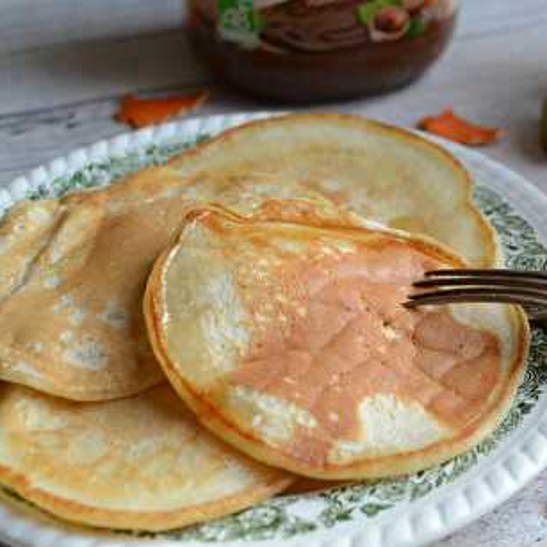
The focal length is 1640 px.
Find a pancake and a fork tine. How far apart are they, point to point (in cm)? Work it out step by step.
Pancake: pixel (326, 344), depth ≈ 49.8 cm
Fork tine: pixel (517, 282), depth ≈ 52.0 cm
Difference in the image plane ≈ 6.2 cm
Depth difference = 52.0 - 49.8 = 2.2 cm
Distance = √(difference in the image plane² + depth difference²) = √(6.2² + 2.2²) = 6.6 cm
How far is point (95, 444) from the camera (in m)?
0.480
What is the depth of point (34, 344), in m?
0.493
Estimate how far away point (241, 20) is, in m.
0.652
